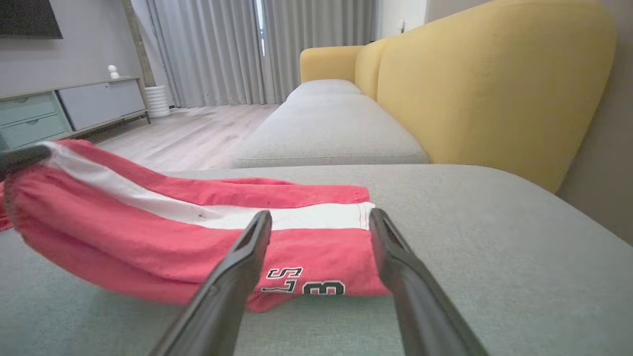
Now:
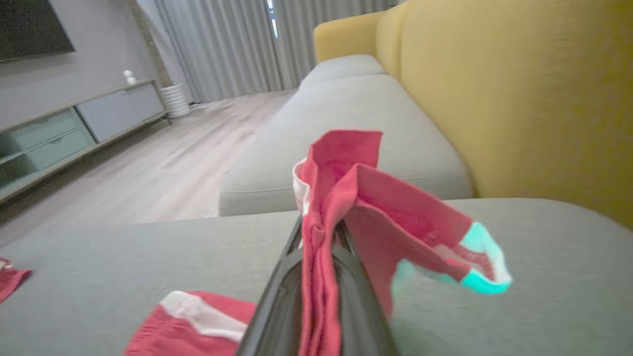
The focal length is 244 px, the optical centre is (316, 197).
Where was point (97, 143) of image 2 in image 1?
[73, 131]
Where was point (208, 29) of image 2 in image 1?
[198, 39]
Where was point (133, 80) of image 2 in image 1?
[117, 75]
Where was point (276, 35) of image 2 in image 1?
[263, 54]
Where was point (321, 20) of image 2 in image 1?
[307, 46]
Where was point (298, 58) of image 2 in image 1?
[283, 78]
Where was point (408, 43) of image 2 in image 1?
[385, 70]
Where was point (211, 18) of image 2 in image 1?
[202, 29]
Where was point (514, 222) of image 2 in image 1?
[455, 169]
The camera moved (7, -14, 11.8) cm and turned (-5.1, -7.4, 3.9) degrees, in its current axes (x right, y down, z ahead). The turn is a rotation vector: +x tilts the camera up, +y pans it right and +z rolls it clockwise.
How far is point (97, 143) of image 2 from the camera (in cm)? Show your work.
In image 1: (73, 131)
Lens distortion: too large to triangulate
Depth ≈ 194.0 cm
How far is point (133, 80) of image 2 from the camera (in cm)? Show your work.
In image 1: (117, 75)
Lens distortion: too large to triangulate
Depth ≈ 251.3 cm
